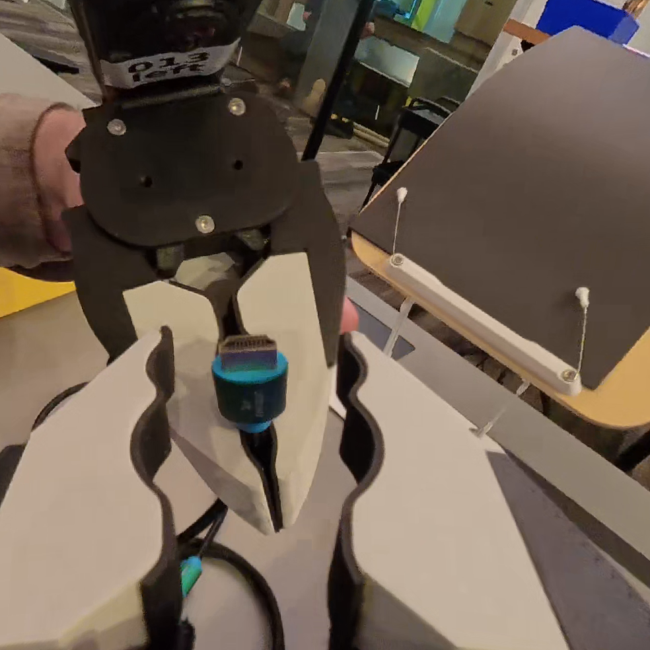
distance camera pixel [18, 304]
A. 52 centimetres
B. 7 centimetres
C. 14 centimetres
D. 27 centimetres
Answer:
A
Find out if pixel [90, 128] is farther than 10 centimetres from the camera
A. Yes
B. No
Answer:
A
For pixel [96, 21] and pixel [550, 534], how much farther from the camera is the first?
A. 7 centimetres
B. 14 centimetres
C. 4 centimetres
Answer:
C
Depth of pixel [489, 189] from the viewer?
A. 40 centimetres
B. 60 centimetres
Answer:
B
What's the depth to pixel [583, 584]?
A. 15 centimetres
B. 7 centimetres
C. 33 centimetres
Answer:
B
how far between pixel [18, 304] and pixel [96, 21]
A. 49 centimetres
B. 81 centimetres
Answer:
A
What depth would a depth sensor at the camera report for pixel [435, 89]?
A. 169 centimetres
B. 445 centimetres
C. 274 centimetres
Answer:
B
